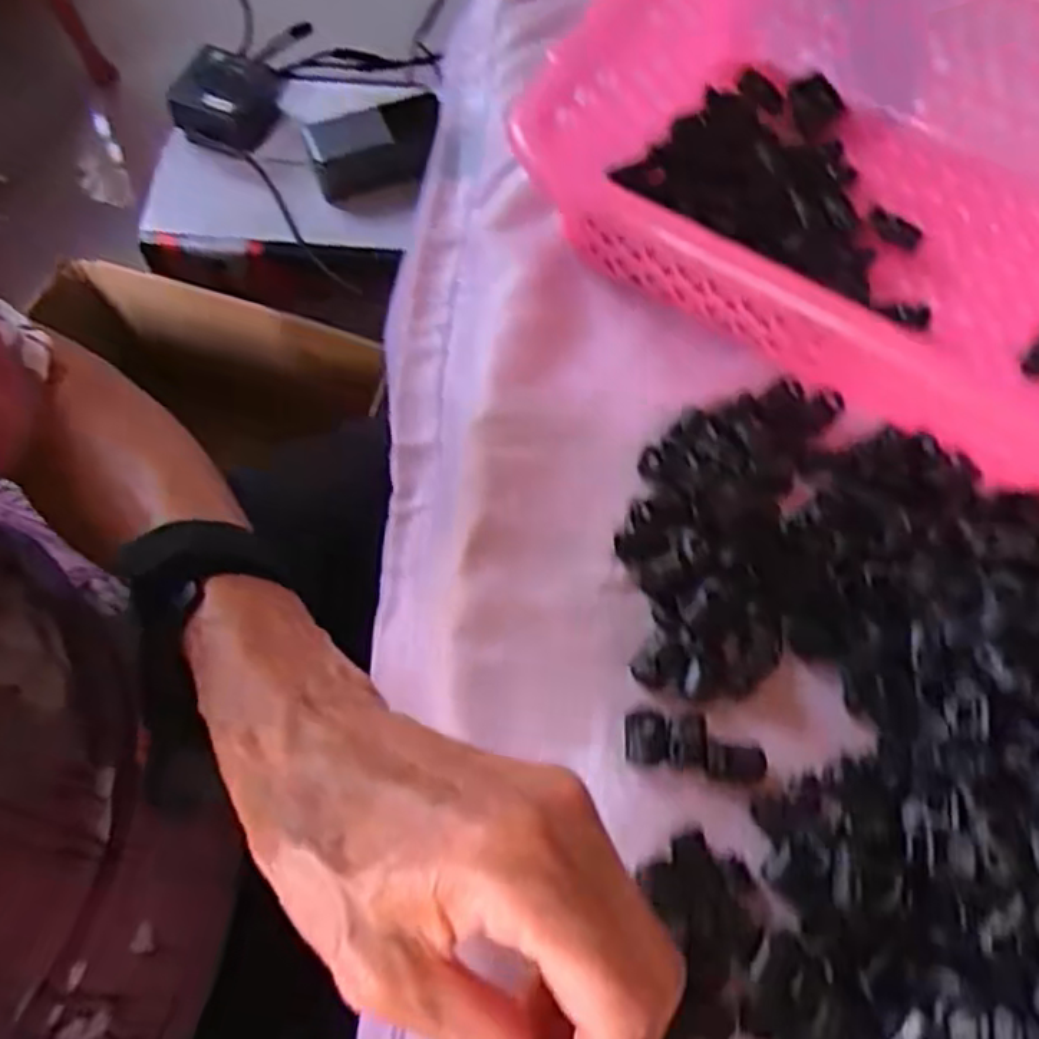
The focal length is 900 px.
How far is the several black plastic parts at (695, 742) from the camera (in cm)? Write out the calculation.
Edges: (624, 733), (766, 759)
Physical span ≈ 5.0 cm
Apparent span = √((766 − 624)² + (759 − 733)²) = 144 px
Depth = focal length × physical span / apparent span = 900 × 5.0 / 144 = 31.2 cm
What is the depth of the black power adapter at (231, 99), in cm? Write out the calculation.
Edges: (167, 99), (279, 99)
Physical span ≈ 10.4 cm
Apparent span = 279 − 167 = 112 px
Depth = focal length × physical span / apparent span = 900 × 10.4 / 112 = 83.6 cm
